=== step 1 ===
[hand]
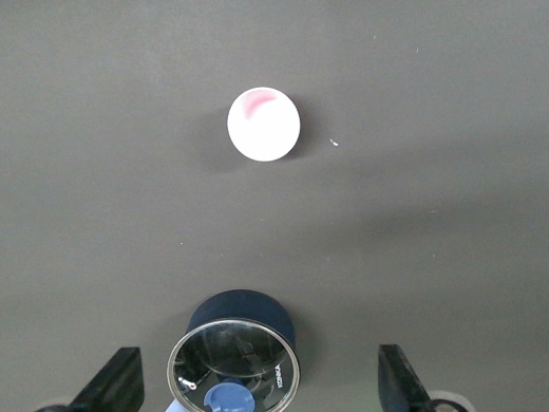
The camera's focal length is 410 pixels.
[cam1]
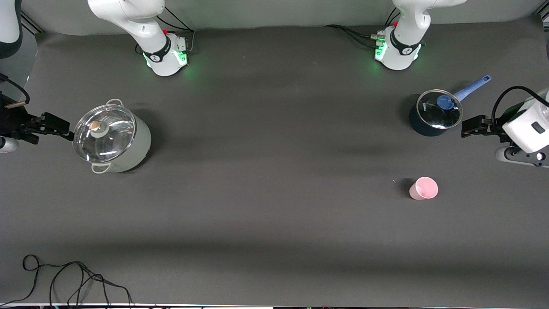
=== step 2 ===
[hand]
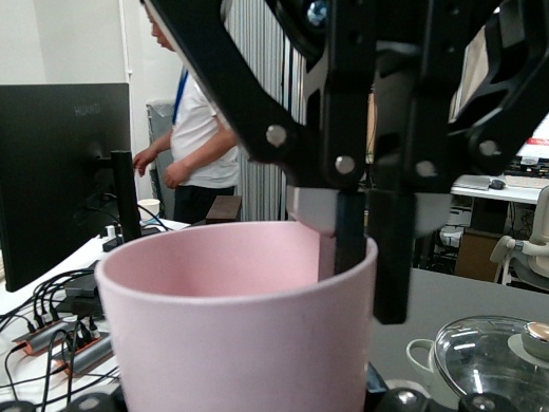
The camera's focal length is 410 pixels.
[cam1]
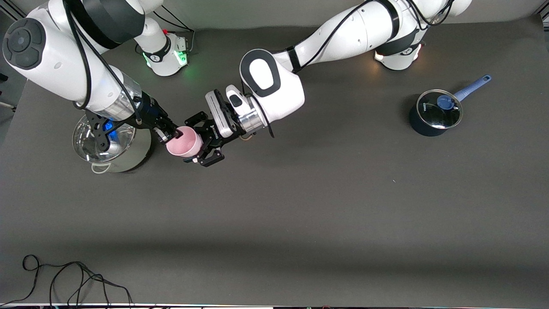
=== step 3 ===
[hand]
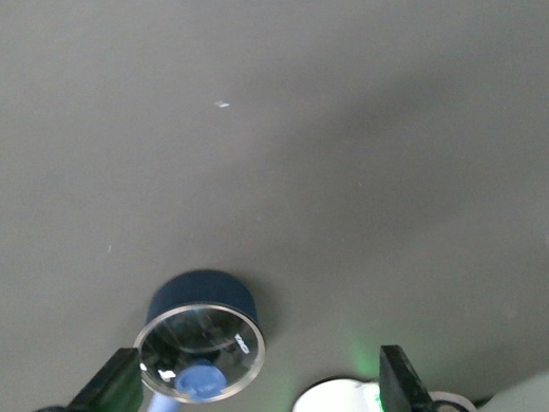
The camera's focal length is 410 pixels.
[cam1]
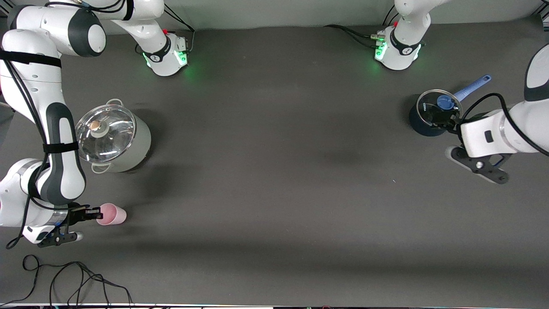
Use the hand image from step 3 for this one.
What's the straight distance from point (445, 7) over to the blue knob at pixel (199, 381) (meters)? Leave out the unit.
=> 0.538
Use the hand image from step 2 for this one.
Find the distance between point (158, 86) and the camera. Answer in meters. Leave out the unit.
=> 2.147
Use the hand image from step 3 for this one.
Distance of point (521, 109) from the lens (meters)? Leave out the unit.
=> 0.546
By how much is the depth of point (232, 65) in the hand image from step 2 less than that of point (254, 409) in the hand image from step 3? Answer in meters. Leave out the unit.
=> 0.615
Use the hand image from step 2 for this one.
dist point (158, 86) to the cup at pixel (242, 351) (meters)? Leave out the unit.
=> 2.248
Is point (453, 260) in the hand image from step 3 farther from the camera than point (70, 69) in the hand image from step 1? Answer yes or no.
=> yes
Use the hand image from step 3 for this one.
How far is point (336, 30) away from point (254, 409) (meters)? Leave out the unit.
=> 0.627
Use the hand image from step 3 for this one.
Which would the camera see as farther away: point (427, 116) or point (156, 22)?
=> point (427, 116)
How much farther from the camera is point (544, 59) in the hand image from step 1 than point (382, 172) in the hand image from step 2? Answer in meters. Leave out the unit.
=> 0.352
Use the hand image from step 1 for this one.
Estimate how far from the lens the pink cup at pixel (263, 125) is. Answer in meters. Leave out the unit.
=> 0.452
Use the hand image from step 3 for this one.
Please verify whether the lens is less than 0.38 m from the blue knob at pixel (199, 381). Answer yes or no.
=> no
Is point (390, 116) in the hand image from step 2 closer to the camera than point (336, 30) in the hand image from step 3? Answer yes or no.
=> yes
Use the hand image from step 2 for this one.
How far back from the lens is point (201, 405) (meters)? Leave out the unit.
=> 0.081
